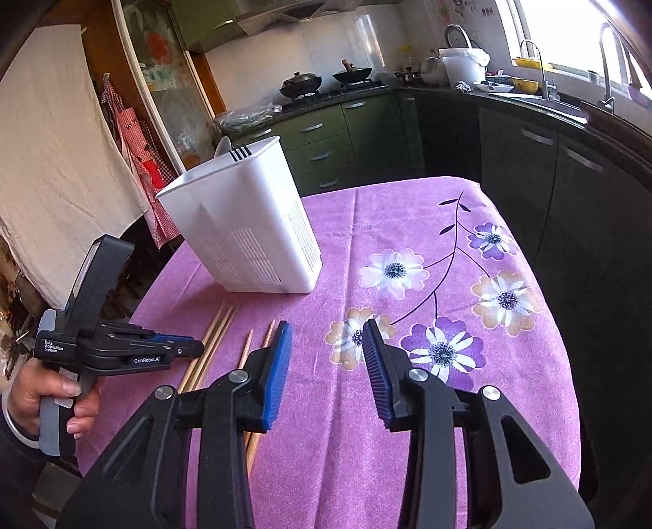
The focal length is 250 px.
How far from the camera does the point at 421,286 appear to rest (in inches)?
9.20

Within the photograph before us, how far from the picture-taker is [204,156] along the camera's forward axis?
1.314m

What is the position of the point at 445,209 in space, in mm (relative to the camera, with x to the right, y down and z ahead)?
(166, -81, 309)

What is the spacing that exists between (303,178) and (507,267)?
5.530ft

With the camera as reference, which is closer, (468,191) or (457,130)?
(468,191)

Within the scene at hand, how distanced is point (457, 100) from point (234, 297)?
109.6 centimetres

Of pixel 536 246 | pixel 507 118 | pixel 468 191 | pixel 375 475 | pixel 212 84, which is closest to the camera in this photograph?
pixel 375 475

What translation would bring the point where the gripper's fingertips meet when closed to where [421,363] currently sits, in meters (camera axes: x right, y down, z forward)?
(0.076, 0.038, 0.048)

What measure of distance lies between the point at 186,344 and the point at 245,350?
6.3 cm

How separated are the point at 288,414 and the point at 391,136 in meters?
1.794

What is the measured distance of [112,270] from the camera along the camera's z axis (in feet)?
0.445

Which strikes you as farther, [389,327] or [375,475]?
[389,327]

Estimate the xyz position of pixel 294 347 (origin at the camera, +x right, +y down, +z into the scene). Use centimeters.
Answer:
(-2.7, 7.4, 22.6)

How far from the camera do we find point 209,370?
0.231 m

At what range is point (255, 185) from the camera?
0.182 m

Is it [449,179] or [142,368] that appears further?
[449,179]

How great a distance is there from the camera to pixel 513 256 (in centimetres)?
21.5

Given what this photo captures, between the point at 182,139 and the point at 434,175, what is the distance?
4.868ft

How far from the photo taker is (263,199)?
7.51 inches

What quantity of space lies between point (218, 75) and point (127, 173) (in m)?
1.323

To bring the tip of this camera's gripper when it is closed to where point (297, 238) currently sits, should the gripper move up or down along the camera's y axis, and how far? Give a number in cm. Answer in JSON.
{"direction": "up", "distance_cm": 6.4}

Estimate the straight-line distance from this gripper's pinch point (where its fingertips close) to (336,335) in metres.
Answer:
0.097

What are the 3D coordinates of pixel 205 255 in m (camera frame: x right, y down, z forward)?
(-0.136, -0.015, 0.267)

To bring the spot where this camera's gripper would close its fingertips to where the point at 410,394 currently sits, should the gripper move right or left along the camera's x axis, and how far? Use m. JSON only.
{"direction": "right", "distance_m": 0.027}

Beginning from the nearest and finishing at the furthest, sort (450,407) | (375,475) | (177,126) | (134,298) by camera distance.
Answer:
(450,407) < (375,475) < (177,126) < (134,298)

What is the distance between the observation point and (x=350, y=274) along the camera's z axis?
27.5 cm

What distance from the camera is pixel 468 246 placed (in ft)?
0.819
